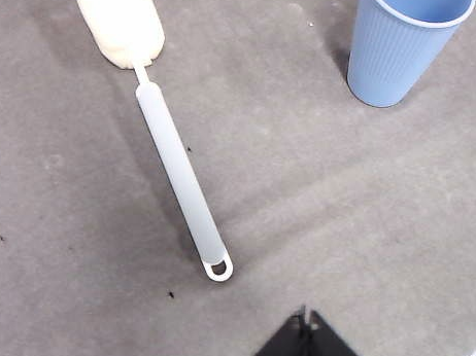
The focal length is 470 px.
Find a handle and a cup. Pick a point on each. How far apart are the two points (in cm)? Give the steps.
Handle: pixel (211, 249), depth ≈ 33.8 cm
Cup: pixel (406, 23), depth ≈ 33.0 cm
Offset across the image ≈ 21.1 cm
Depth offset = 33.8 - 33.0 = 0.8 cm
Total distance = √(offset across the image² + depth offset²) = √(21.1² + 0.8²) = 21.1 cm
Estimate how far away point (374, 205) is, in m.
0.385
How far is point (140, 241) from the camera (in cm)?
34.3
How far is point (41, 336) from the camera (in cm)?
30.7
